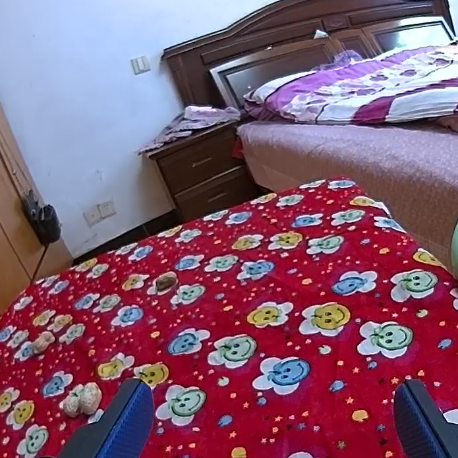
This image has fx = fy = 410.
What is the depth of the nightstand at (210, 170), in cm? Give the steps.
Physical size ≈ 37.5 cm
Opposite edges: (167, 187), (239, 160)
Size in the image = √((239 − 167)² + (187 − 160)²) = 77 px
Depth = focal length × physical size ÷ size in the image = 410 × 37.5 ÷ 77 = 199.7 cm
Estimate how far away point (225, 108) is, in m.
1.95
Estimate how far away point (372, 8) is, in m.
2.18
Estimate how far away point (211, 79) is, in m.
2.01
